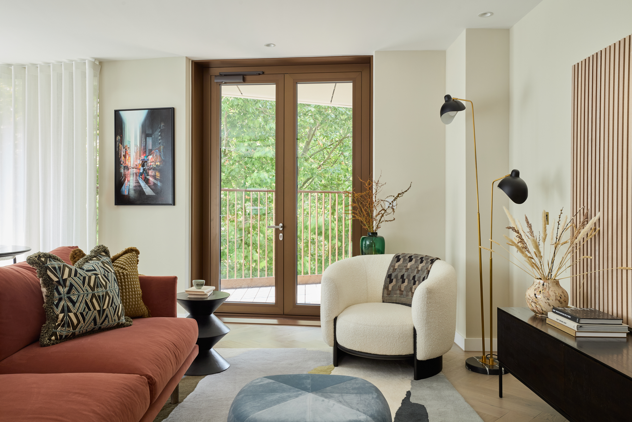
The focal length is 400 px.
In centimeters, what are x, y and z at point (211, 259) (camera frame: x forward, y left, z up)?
(425, 111, -51)

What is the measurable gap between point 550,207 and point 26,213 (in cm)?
473

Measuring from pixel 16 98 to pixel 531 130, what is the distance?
15.9ft

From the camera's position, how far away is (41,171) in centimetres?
406

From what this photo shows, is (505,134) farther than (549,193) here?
Yes

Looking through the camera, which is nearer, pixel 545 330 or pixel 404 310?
pixel 545 330

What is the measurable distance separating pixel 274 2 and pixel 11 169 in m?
3.27

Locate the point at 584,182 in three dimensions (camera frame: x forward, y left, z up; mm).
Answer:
(2279, -1527, 160)

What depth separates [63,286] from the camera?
1.88 m

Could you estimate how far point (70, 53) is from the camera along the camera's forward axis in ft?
12.7

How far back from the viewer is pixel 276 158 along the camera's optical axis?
414cm

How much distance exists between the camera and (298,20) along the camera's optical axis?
313 centimetres

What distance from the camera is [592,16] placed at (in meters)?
2.24

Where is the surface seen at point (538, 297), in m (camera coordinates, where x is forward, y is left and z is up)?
(2.15, -1.20, -0.46)

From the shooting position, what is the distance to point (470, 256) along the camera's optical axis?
10.6 ft

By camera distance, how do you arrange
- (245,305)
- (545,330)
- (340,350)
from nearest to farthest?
(545,330) → (340,350) → (245,305)

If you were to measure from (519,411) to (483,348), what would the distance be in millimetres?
649

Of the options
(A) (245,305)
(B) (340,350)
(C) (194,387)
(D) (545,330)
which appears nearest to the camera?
(D) (545,330)

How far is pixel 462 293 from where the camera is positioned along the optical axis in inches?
130

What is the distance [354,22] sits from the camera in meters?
3.19

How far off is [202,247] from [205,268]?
0.74 feet

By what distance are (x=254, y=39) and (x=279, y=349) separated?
265 centimetres
